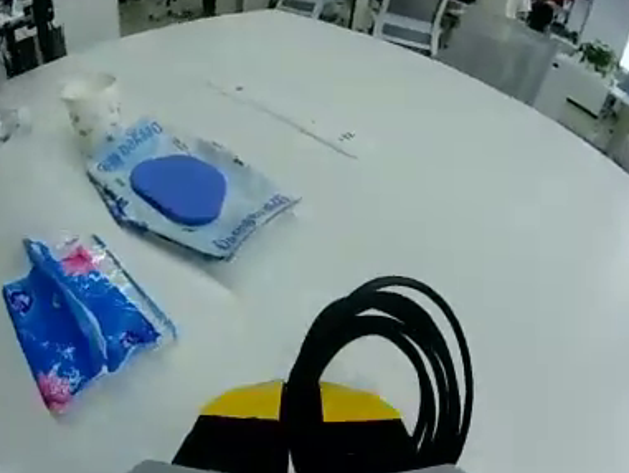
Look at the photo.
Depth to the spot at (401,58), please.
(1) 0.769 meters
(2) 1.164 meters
1
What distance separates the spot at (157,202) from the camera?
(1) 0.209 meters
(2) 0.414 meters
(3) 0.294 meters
3
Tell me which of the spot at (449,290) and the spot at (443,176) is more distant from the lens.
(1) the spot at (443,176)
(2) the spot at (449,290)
1
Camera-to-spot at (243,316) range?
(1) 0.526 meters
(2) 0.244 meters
2
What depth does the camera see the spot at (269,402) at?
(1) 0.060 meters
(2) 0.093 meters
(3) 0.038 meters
2
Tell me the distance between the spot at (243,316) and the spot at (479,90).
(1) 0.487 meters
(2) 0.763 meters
2
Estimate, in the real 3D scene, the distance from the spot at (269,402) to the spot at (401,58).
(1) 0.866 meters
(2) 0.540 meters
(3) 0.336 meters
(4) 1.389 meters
1
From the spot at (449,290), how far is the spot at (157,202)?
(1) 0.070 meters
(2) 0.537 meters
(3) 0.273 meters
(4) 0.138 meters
3
